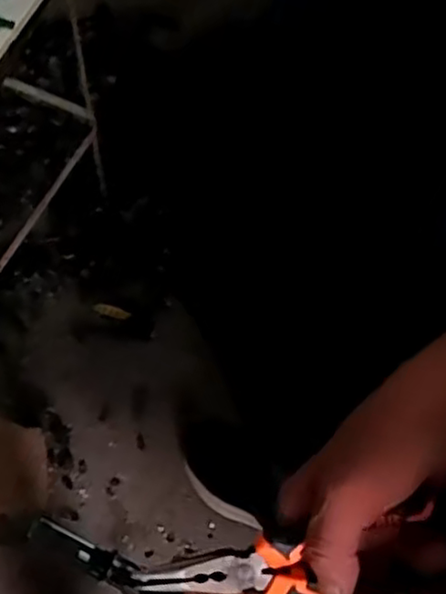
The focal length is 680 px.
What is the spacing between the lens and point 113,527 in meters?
0.799

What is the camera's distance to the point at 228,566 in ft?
1.141

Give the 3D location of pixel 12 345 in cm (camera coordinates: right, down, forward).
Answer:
(-29.0, 6.7, 90.0)

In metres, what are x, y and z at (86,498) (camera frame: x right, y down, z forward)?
(-0.170, 0.250, 0.810)

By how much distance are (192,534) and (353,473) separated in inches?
20.48

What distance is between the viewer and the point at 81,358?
2.920 feet

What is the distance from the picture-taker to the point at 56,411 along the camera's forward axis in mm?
860

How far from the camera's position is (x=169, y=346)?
897mm

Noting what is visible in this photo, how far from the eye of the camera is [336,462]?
33.8 centimetres

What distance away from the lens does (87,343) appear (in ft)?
2.946

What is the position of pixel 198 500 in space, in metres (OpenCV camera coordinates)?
(-0.032, 0.248, 0.814)

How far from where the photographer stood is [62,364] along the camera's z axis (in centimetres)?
88.8

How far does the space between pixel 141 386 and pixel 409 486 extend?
0.575 meters

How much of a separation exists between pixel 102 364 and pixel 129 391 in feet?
0.171

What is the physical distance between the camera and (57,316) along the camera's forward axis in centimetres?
92.1
